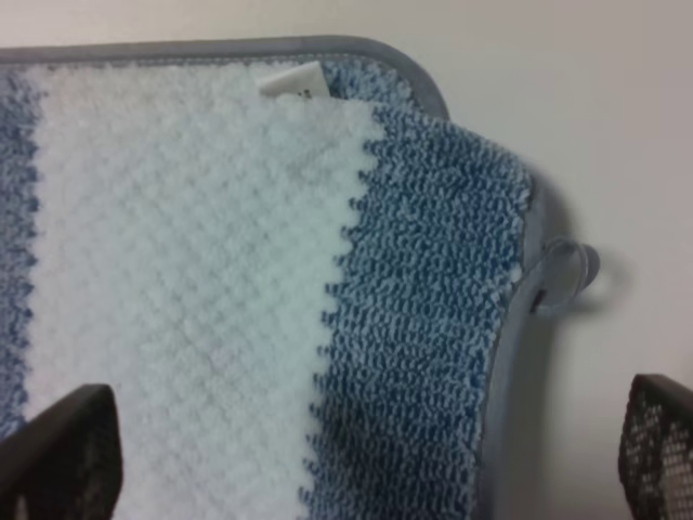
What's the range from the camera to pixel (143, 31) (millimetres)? around 214mm
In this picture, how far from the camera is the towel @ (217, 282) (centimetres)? around 19.0cm
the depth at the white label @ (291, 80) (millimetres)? around 197mm
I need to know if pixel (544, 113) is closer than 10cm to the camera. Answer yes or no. no
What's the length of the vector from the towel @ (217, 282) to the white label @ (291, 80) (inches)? around 2.5in
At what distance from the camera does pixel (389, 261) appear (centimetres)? around 18.1cm
